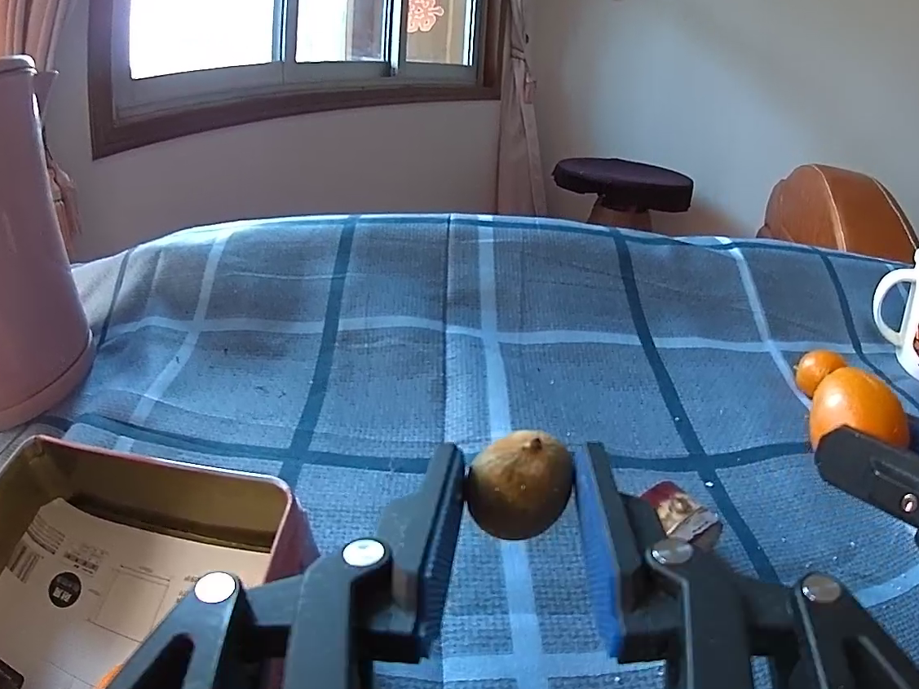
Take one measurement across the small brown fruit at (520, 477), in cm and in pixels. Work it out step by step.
Physical size ≈ 2.7 cm
Edges: (520, 430), (520, 540)
Size in pixels = 540 - 430 = 110 px
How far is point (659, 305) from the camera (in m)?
0.347
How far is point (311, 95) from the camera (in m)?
1.198
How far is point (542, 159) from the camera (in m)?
2.497
